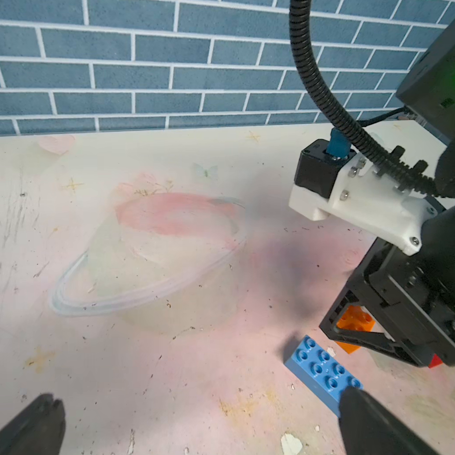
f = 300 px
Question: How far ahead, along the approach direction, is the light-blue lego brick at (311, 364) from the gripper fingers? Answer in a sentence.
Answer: It's 13.1 centimeters.

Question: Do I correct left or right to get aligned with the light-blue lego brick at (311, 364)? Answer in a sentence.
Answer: For the light-blue lego brick at (311, 364), it's right.

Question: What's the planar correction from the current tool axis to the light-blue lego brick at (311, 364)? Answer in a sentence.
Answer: Go 10.4 centimeters to the right and 14.4 centimeters down.

